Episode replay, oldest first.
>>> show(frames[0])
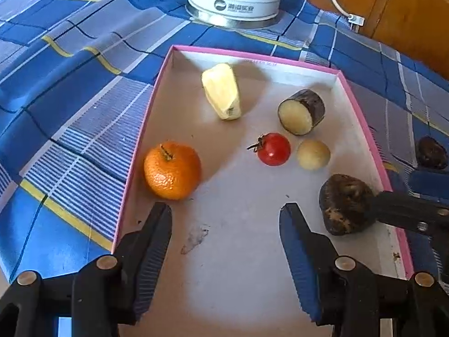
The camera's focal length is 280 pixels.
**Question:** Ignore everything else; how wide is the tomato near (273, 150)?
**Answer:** 0.029 meters

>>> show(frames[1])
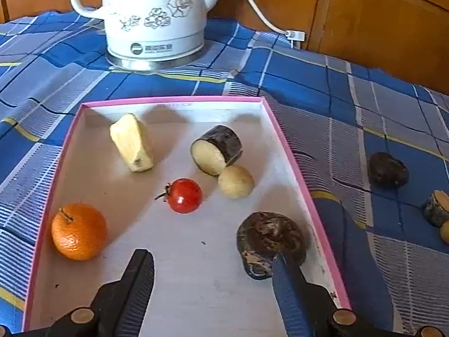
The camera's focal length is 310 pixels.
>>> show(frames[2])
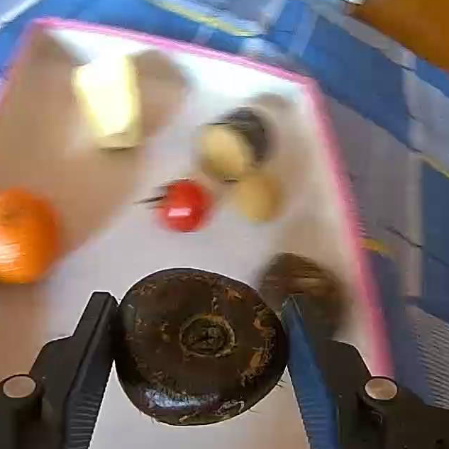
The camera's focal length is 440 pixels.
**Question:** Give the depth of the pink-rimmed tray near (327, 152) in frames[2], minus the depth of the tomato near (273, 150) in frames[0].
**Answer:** 0.046 meters

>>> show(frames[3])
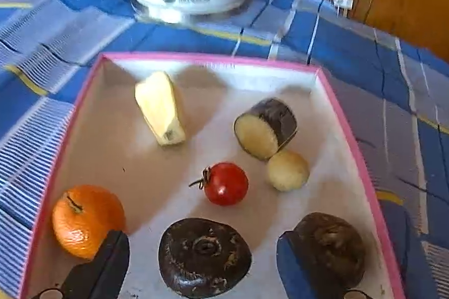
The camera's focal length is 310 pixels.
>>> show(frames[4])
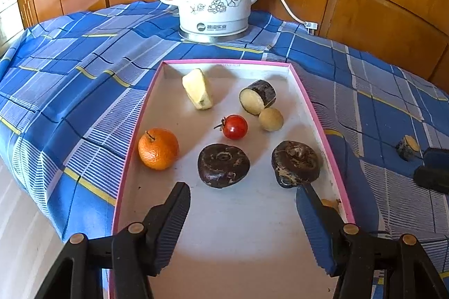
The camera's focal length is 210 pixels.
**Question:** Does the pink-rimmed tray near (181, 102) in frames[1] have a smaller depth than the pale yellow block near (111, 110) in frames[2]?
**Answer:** no

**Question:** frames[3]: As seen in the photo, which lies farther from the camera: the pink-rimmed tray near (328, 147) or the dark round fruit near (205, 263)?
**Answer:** the pink-rimmed tray

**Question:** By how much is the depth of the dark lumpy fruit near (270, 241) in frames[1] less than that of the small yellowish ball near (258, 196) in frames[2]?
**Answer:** 0.032 meters

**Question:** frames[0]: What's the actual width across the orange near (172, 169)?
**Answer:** 0.038 meters

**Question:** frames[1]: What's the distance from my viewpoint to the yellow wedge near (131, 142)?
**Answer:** 0.242 meters

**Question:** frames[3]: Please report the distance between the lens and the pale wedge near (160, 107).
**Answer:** 0.201 meters

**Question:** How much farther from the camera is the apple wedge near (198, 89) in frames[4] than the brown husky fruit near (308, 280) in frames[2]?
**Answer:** 0.044 meters

